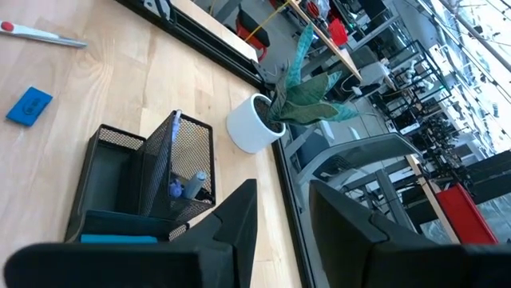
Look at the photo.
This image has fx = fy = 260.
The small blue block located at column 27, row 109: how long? 1.6 in
